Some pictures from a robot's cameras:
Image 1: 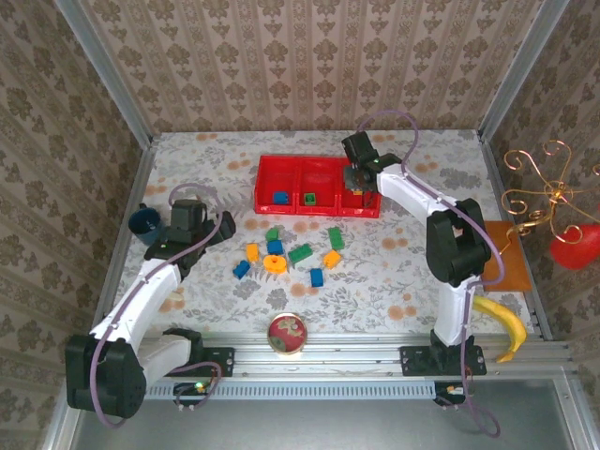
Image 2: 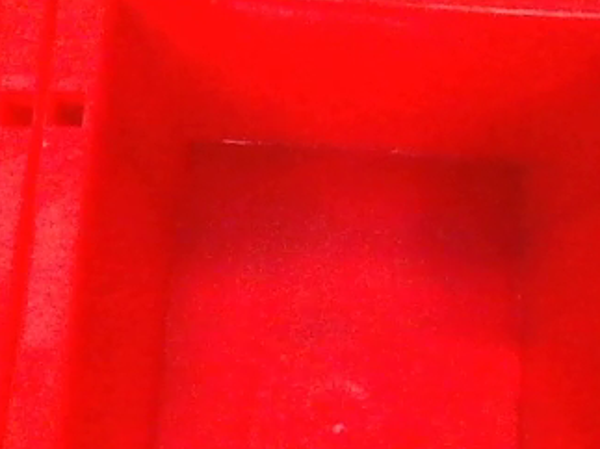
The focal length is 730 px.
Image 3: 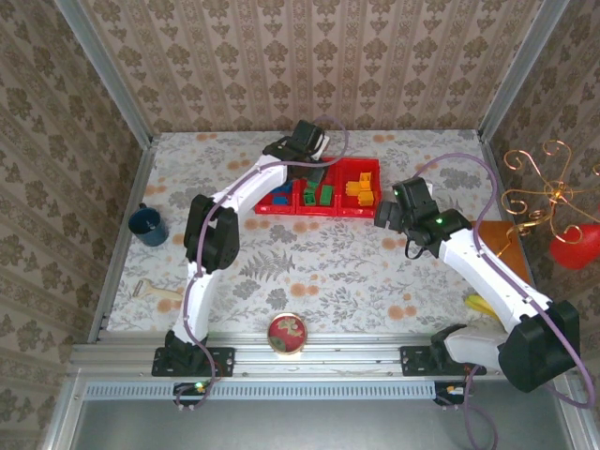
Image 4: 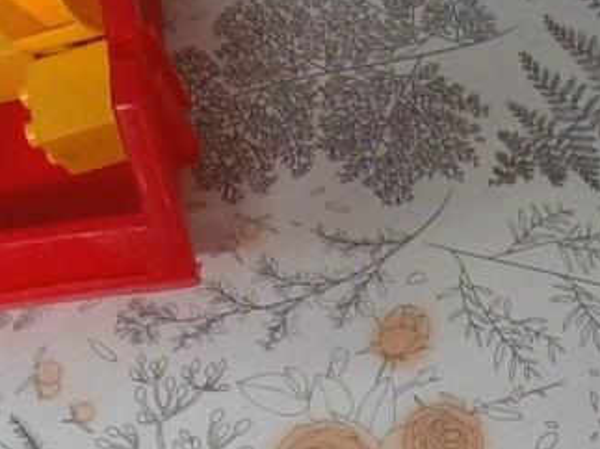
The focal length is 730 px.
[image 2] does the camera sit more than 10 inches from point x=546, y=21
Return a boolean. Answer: false
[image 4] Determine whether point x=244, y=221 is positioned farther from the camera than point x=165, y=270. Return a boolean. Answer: true
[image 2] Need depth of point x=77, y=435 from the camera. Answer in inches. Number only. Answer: 5.0
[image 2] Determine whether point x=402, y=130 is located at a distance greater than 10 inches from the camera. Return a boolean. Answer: false
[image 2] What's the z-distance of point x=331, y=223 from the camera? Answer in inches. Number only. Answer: 8.1
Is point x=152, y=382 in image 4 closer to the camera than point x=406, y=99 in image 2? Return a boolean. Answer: false
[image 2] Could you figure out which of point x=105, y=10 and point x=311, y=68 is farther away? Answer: point x=311, y=68
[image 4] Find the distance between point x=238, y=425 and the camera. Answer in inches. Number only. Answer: 9.8
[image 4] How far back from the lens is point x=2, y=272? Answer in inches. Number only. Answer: 9.2
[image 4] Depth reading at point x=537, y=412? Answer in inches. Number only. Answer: 9.4
